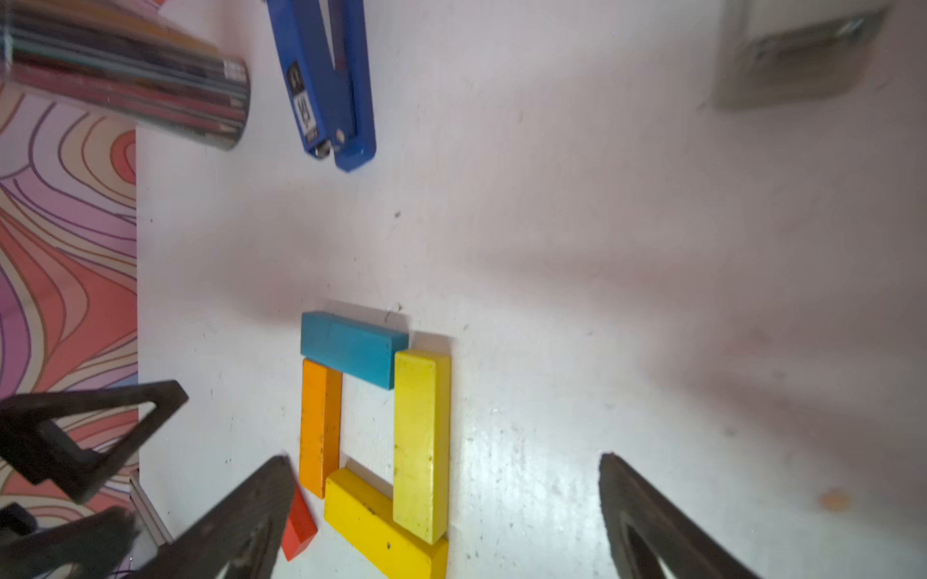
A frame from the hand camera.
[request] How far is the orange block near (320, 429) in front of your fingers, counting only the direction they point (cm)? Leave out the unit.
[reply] 9.9
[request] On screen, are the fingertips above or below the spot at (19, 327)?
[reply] below
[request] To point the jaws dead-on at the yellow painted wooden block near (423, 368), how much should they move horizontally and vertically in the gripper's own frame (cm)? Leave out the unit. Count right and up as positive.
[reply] (-1.6, -2.4)
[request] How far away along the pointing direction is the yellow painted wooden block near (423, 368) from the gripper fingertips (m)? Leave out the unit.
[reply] 0.073
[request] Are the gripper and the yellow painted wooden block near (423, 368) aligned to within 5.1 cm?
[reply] yes
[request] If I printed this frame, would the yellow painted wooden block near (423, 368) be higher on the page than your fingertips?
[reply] yes
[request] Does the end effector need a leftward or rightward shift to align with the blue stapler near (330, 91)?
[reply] left
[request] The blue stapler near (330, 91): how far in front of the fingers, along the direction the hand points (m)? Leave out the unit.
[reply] 0.159
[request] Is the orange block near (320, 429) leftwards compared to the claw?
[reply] yes
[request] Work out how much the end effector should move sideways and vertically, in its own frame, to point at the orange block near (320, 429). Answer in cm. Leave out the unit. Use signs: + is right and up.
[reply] (-9.3, -9.5)
